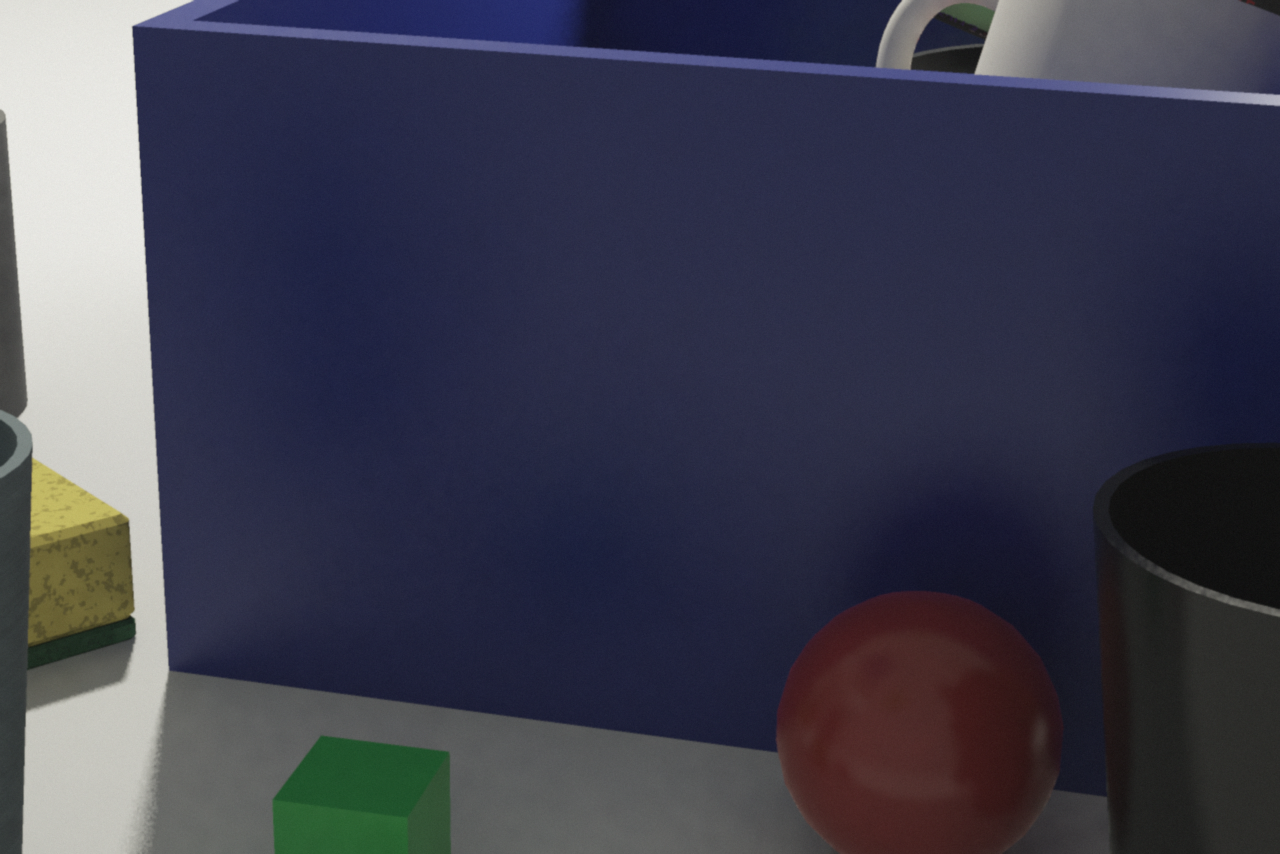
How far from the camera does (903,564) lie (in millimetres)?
564

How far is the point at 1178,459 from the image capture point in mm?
488

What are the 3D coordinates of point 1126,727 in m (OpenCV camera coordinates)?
(0.093, 0.057, 0.455)

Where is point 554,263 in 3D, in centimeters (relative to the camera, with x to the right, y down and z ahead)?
(-2.0, -3.8, 56.0)

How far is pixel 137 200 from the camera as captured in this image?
3.485ft

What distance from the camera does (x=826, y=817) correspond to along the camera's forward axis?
515 mm

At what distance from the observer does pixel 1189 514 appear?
1.615 feet

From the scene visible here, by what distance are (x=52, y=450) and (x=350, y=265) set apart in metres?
0.238

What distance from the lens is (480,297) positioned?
1.862 feet

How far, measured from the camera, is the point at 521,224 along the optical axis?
559 mm

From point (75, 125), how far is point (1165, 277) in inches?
30.98

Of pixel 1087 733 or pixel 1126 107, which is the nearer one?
pixel 1126 107

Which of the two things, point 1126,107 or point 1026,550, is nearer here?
point 1126,107

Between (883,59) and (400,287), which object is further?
(883,59)

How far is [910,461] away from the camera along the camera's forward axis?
555 mm

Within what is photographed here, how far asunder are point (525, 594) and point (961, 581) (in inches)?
4.27

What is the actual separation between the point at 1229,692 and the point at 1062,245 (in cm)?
13.4
